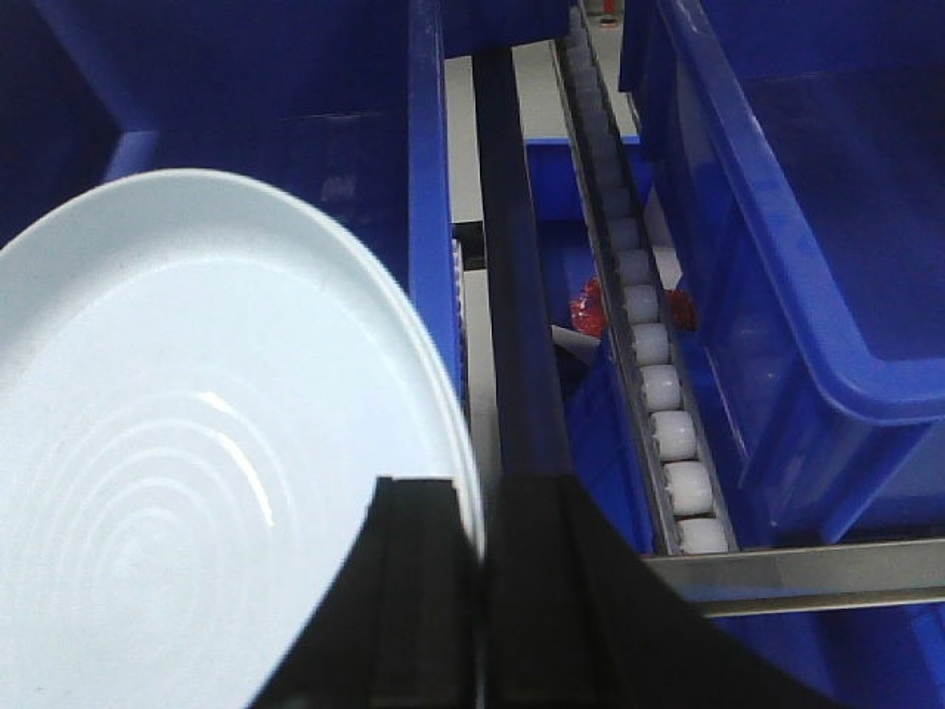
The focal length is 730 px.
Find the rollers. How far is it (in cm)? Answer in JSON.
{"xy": [657, 392], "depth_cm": 45.9}
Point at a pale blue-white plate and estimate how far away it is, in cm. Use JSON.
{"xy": [194, 443], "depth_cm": 17.4}
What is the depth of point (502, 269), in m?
0.49
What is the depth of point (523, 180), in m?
0.55
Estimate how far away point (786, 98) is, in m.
0.62
